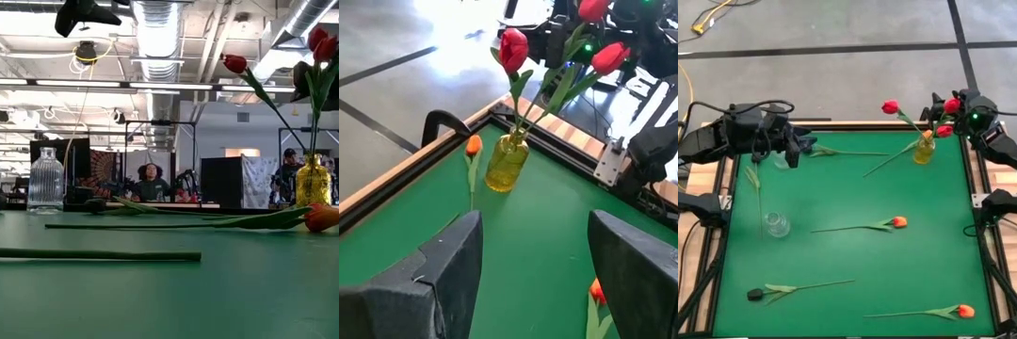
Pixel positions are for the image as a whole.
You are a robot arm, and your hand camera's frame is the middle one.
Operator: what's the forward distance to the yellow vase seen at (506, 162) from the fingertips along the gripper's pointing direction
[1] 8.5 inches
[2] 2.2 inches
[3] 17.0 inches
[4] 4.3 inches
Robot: [3] 17.0 inches
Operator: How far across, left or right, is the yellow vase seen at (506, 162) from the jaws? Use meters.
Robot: left by 0.013 meters
